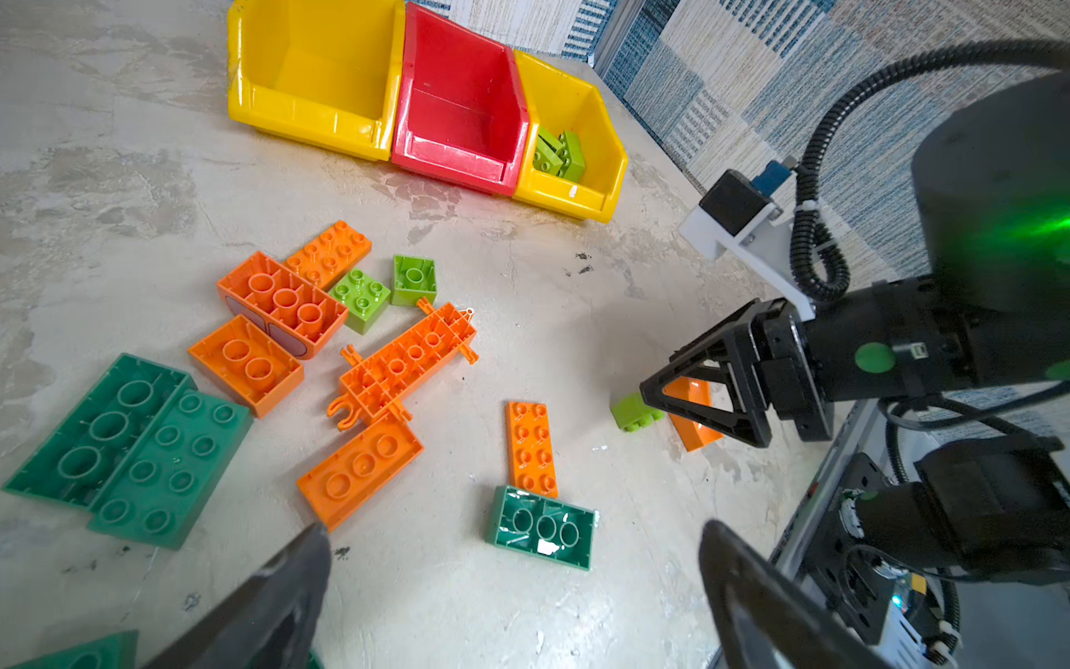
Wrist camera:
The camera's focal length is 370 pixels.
> If the orange brick at <369, 461> and the dark green lego at <544, 528> were packed into a tray keeping their left-to-right order from the photo, which end would the orange brick at <369, 461> go in, right or left?
left
> If the picture were rotated 270 degrees clockwise, would the orange brick at <369, 461> appear below or above the dark green lego at <544, 528>?
below
